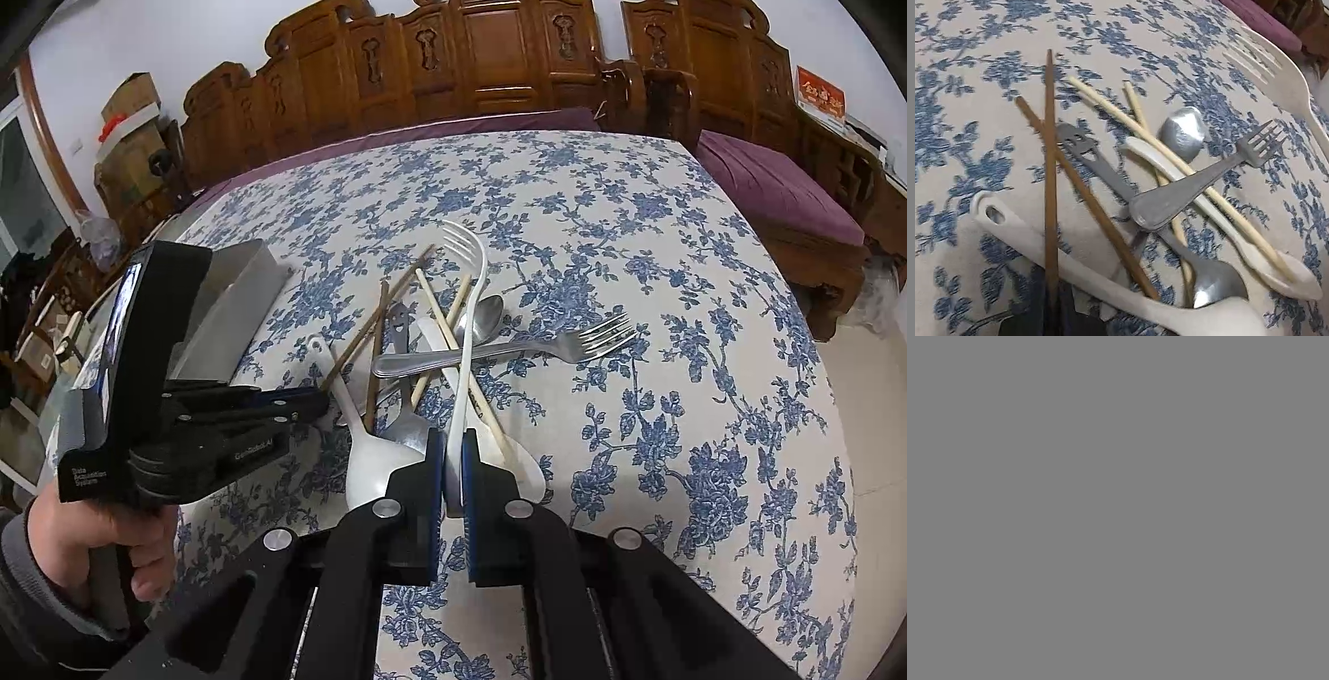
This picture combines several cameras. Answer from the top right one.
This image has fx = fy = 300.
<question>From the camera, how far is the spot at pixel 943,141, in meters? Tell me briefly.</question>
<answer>About 0.15m from the camera.</answer>
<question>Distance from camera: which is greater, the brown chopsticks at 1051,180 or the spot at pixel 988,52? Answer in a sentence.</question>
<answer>The spot at pixel 988,52 is further.</answer>
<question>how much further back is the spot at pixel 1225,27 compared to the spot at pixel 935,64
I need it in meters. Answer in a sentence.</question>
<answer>Depth difference is 0.20m.</answer>
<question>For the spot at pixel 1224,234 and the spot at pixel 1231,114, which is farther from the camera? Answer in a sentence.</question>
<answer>The spot at pixel 1231,114 is the more distant one.</answer>
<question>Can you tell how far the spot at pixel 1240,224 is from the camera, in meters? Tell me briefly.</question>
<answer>Looks like 0.17m.</answer>
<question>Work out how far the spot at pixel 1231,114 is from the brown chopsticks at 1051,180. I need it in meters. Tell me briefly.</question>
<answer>About 0.17m, straight-line.</answer>
